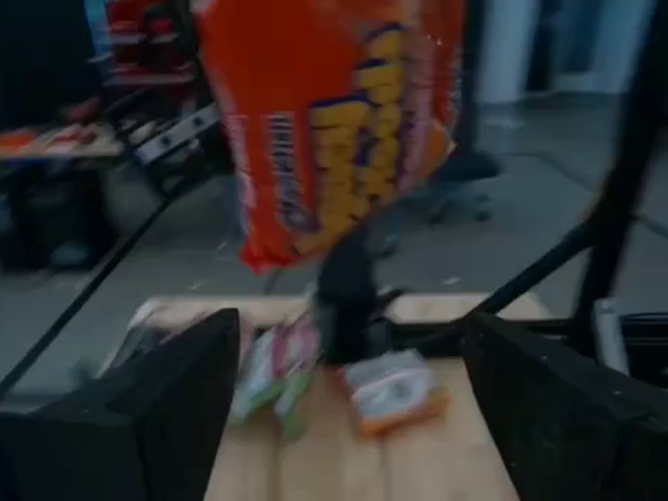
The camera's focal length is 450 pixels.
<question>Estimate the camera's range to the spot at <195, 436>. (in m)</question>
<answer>It's about 0.075m away.</answer>
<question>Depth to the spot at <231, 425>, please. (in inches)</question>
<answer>About 23.8in.</answer>
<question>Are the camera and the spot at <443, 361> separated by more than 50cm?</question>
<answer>yes</answer>
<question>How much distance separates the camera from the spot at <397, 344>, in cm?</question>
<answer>Close to 72.7cm.</answer>
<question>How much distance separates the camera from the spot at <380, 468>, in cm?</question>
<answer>54.5cm, roughly.</answer>
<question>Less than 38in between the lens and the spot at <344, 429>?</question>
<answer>yes</answer>
